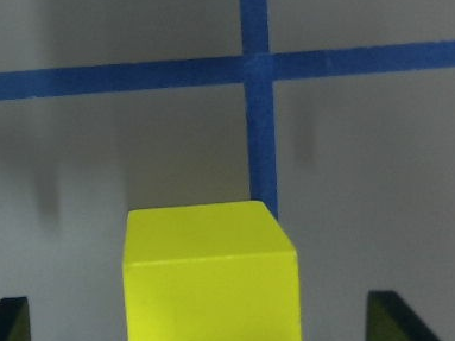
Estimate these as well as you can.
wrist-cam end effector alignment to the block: 0.2 inches right, 0.5 inches up
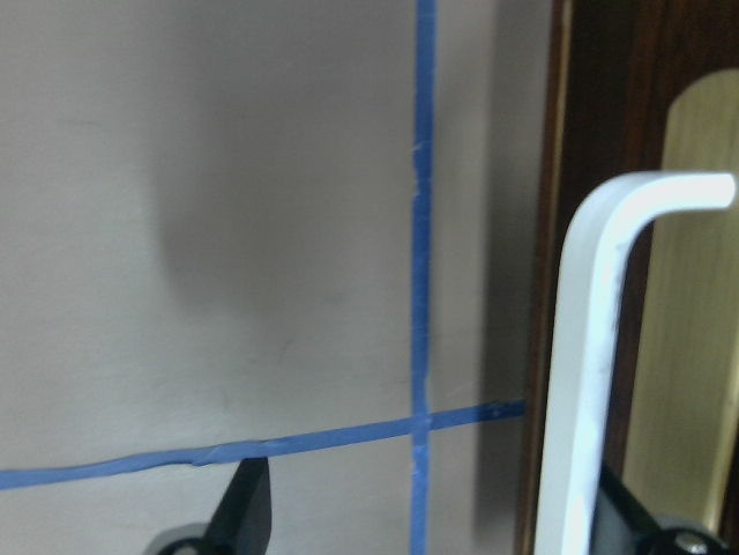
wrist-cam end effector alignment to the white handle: 1.9 inches right, 3.0 inches up
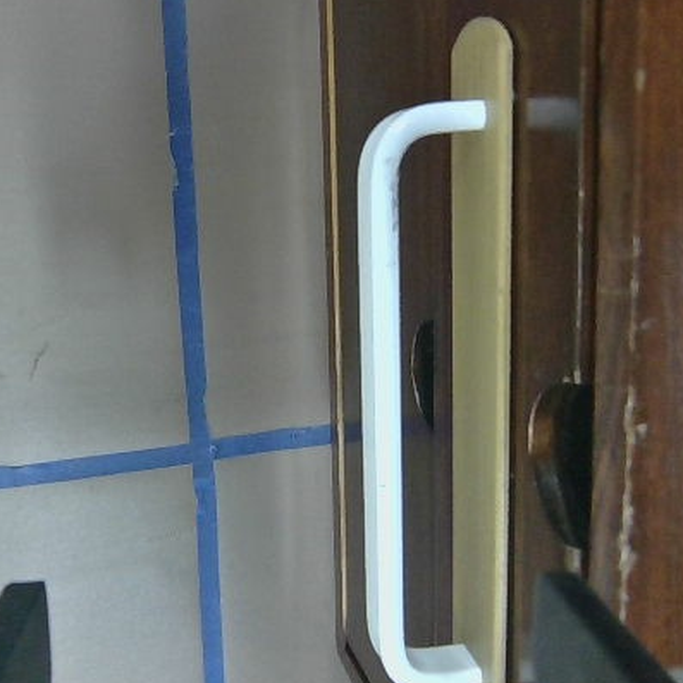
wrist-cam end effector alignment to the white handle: 1.8 inches right, 2.1 inches down
